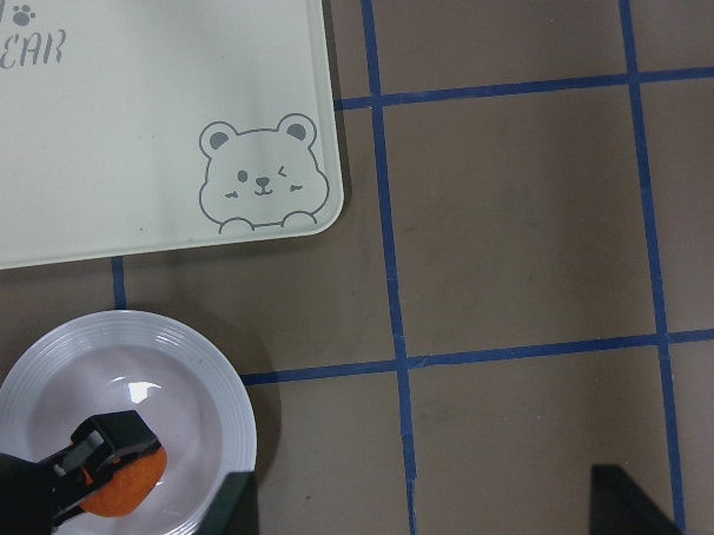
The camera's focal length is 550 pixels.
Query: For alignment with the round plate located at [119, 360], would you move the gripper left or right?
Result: left
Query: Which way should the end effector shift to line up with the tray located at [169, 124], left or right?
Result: left
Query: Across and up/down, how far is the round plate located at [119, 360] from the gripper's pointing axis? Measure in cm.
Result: left: 23.5 cm / down: 4.2 cm
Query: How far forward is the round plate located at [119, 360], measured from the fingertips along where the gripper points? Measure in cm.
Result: 30.4 cm
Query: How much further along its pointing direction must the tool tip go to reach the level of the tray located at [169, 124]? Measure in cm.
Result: 34.8 cm
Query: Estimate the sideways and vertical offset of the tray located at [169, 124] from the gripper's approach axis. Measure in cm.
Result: left: 20.1 cm / up: 16.2 cm
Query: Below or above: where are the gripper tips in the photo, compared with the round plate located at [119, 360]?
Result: below
